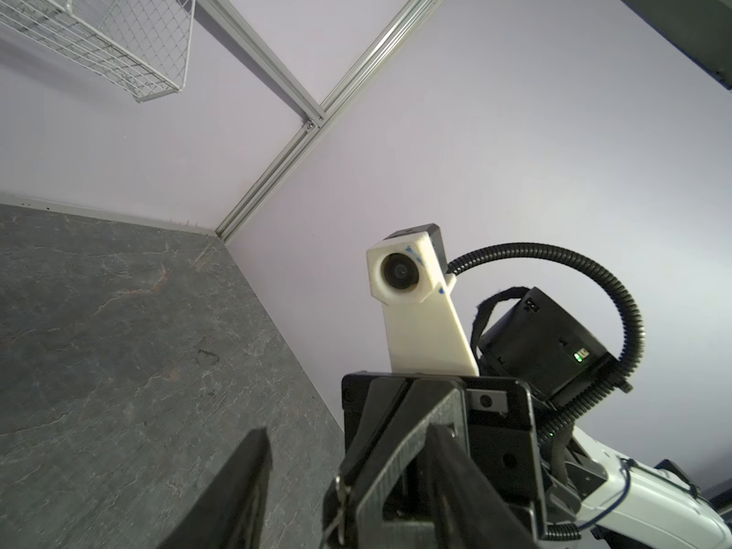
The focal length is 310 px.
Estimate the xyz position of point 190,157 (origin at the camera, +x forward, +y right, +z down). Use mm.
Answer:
(597, -358, -223)

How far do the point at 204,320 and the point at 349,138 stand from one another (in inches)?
20.03

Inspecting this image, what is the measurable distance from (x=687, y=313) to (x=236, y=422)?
79.9 centimetres

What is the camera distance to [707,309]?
0.588m

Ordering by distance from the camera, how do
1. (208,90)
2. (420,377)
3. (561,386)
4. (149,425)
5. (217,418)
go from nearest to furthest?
(420,377), (561,386), (149,425), (217,418), (208,90)

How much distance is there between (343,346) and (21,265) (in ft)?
1.827

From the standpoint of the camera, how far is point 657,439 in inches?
23.93

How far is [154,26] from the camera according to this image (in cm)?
38.7

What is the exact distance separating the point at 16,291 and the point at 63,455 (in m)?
0.199

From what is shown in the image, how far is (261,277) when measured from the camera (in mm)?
779

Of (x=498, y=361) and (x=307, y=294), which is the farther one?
(x=307, y=294)

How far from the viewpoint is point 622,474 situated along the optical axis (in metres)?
0.276

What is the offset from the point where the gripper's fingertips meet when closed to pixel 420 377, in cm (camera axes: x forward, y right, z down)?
(6.3, 3.5, -0.2)

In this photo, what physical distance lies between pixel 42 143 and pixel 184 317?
0.309m

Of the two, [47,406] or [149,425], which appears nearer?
[47,406]

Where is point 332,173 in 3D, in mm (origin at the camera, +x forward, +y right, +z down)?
(759, -84, -234)

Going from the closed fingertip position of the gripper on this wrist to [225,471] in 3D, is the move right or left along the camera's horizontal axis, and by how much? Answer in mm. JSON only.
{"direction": "left", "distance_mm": 25}

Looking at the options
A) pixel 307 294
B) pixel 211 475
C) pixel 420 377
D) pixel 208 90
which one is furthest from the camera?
pixel 307 294

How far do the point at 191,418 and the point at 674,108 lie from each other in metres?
0.943

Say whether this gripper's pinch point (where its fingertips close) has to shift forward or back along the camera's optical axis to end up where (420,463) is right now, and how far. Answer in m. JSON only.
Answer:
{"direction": "forward", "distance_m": 0.029}

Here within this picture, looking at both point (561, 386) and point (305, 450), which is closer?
point (561, 386)

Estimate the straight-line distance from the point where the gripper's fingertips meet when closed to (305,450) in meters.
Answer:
0.538

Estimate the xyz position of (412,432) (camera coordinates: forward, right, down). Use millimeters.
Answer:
(120, 17, 56)

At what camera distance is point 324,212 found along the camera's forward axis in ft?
2.494

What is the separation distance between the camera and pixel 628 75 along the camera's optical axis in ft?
2.007

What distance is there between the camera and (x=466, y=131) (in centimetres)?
68.4

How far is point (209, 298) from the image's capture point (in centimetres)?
60.7
